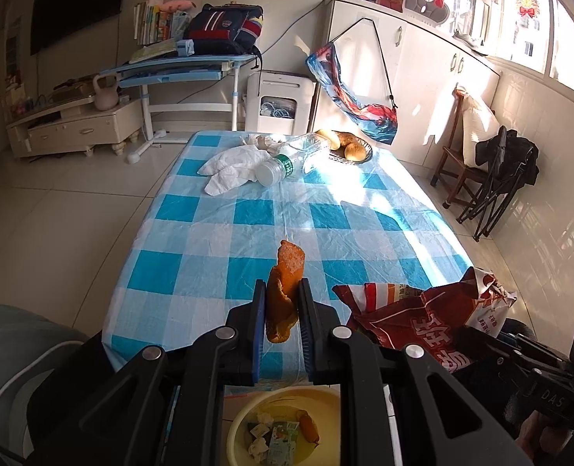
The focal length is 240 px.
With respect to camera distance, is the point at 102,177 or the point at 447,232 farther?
the point at 102,177

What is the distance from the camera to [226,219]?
0.31 metres

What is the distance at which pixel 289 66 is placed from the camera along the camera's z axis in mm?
1197

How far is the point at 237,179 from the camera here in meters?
0.36

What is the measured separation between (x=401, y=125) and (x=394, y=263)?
126.4 cm

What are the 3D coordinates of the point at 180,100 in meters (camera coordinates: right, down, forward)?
(-0.693, -0.864, 1.287)

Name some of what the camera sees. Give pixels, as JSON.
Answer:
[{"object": "round yellow plastic bin", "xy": [237, 433]}]

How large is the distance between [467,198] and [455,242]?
1.33m

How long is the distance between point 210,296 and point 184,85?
1.53m

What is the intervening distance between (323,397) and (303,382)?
18.5 centimetres

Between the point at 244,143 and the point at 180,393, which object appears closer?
the point at 180,393

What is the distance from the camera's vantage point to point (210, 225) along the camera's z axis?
0.30m

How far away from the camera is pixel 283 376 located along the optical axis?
0.19 meters

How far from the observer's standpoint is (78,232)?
2.435 feet

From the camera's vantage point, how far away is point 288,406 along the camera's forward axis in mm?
464

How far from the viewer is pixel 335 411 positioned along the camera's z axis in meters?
0.34

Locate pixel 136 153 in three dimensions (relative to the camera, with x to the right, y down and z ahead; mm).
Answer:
(-877, -459, 1153)

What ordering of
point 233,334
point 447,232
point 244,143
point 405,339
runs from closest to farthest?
point 233,334
point 405,339
point 447,232
point 244,143
